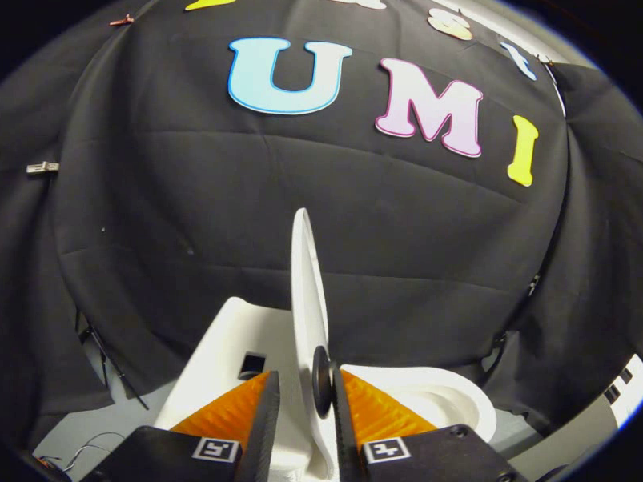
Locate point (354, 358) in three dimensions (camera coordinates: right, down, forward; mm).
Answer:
(122, 479, 849)

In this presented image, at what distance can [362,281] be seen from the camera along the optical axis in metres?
0.76

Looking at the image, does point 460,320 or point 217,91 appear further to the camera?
point 460,320

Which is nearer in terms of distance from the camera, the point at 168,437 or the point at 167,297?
the point at 168,437

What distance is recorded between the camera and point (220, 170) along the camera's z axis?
1.971 feet

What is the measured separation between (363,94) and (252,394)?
2.488ft

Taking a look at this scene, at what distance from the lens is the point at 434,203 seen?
72.8 cm

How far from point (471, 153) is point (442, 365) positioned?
0.99 m

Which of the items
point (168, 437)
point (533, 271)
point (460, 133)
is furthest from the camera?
point (533, 271)

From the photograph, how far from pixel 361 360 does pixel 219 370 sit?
699 millimetres

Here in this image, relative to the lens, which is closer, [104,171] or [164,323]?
[104,171]

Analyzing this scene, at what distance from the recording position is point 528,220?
80.5 cm

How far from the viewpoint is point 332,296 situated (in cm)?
75.5

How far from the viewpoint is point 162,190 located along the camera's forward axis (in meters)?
0.58

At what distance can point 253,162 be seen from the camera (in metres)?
0.61

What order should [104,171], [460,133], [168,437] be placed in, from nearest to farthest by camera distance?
[168,437] → [104,171] → [460,133]

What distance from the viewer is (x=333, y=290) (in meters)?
0.75

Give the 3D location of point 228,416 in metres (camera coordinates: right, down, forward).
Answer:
(-0.038, 0.081, 0.079)

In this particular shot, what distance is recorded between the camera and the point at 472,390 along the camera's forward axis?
0.48m

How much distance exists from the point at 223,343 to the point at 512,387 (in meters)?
1.36

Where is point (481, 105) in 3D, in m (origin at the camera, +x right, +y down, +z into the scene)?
(0.539, -0.546, 0.647)

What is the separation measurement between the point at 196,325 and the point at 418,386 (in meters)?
0.68

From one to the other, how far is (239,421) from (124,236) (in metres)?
0.75
